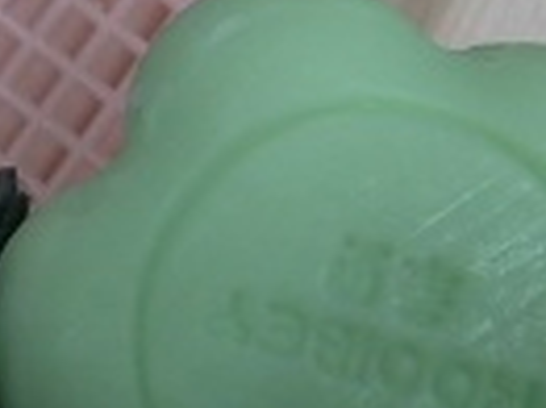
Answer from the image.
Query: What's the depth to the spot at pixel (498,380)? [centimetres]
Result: 7.5 cm.
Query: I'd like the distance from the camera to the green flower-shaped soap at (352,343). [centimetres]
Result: 7.4 cm.
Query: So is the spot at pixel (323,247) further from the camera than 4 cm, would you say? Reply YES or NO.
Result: YES.
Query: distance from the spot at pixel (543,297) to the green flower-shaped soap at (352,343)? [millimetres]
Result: 16 mm.
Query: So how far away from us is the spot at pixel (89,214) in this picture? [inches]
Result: 3.0 in.
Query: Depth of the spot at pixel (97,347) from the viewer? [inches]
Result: 2.9 in.
